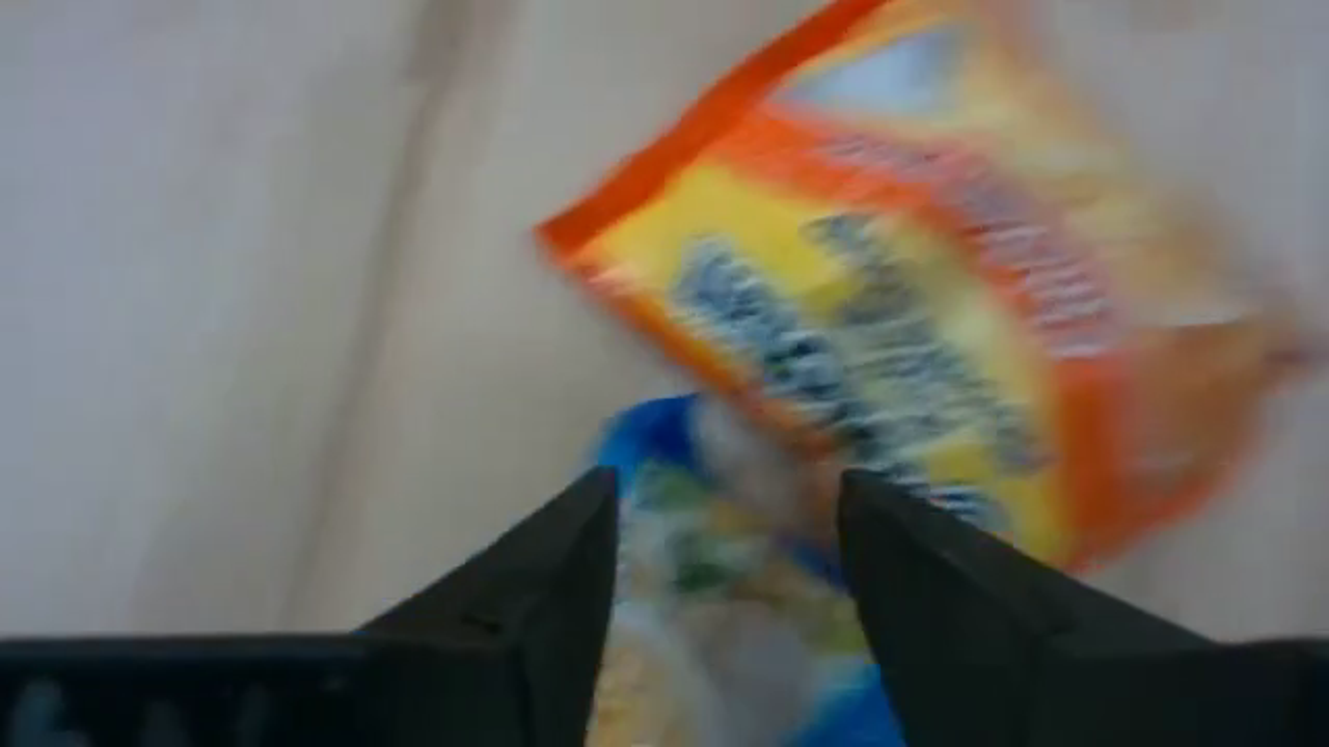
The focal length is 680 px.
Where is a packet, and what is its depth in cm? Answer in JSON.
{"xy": [883, 239], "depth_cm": 12.8}
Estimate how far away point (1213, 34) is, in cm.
18.1
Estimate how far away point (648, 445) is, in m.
0.130
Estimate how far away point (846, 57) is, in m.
0.139
